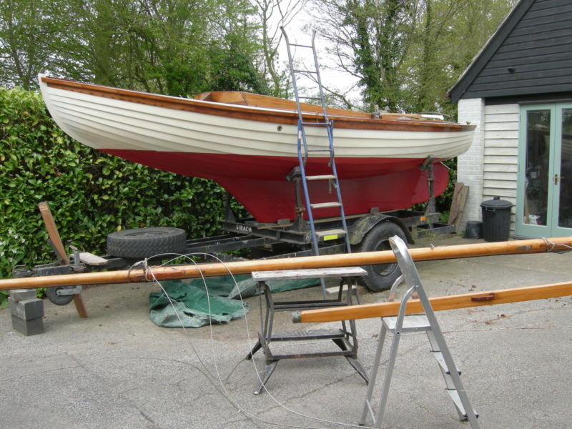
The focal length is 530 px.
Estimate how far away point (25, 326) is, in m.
5.11
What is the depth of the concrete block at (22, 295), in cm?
513.7
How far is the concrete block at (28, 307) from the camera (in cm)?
509.4
